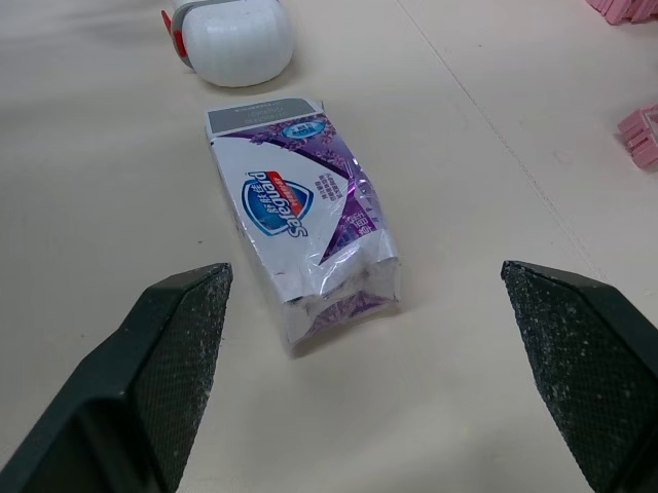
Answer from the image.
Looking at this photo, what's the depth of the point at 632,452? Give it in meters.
About 0.061 meters.
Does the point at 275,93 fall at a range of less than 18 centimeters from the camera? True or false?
False.
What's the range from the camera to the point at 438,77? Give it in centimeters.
About 28.9 centimeters.
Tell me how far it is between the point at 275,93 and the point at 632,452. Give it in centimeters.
About 25.5 centimeters.
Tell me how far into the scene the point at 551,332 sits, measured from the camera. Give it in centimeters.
About 8.2 centimeters.
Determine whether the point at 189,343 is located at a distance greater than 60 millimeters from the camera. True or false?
True.
